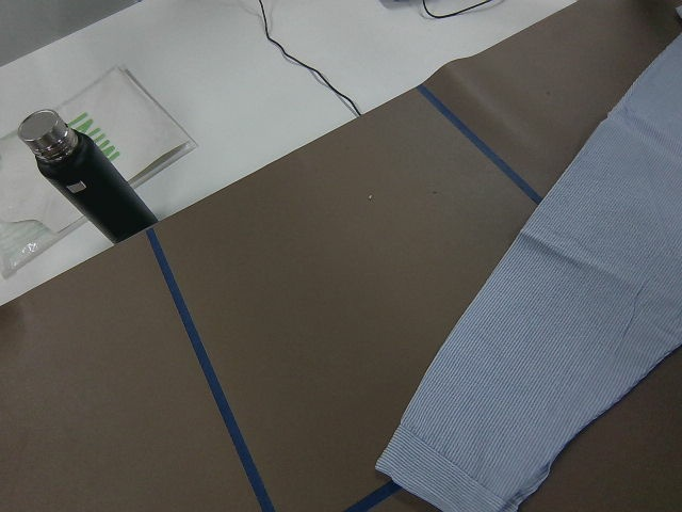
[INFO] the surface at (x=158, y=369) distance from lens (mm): 517
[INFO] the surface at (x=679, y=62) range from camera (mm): 624
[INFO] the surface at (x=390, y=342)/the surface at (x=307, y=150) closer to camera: surface at (x=390, y=342)
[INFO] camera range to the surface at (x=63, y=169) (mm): 568
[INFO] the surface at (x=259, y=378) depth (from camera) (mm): 497
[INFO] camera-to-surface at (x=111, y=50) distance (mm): 995
